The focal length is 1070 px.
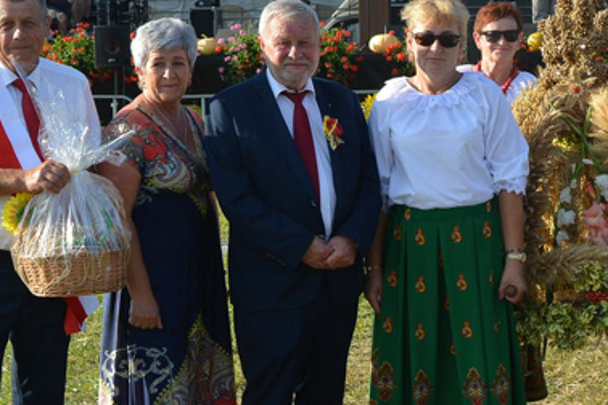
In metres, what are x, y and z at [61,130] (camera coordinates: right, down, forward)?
(-0.70, -0.21, 3.22)

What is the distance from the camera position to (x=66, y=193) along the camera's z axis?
10.4ft

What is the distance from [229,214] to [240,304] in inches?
13.3

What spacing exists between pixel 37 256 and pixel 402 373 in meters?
1.36

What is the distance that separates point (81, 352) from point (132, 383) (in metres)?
2.83

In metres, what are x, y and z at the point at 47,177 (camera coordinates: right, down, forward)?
(-0.72, -0.07, 3.13)

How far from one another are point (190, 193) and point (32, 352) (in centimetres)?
69

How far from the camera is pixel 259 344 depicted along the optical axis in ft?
11.9

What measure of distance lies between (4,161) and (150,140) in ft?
1.47

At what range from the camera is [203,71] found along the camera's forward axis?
38.4ft

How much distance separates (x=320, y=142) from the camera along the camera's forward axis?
3.62m

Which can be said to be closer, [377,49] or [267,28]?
[267,28]

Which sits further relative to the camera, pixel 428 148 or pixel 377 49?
pixel 377 49

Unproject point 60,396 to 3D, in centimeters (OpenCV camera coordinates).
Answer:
(-78, 63, 363)

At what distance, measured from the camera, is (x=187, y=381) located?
3.67m

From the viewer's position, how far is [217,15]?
1673cm

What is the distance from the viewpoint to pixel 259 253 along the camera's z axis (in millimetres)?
3580

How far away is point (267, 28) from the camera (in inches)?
141

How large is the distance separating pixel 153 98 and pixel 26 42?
431 millimetres

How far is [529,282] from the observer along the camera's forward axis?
3.78 meters
